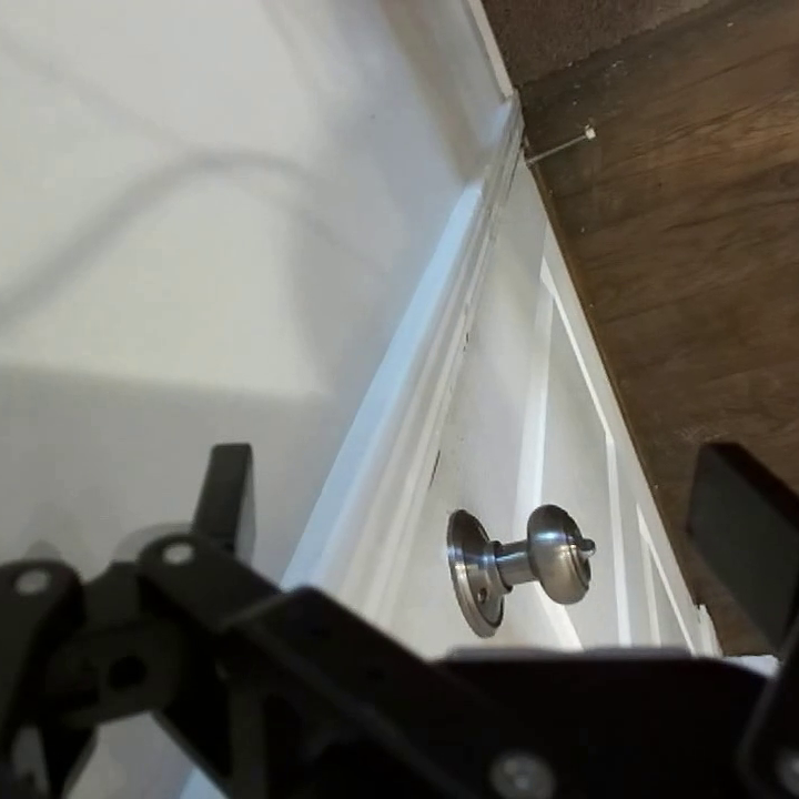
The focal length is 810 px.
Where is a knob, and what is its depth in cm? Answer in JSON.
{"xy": [546, 558], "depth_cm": 41.3}
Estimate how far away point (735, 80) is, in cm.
116.4
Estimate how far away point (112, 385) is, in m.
0.214
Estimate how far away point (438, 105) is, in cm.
72.1
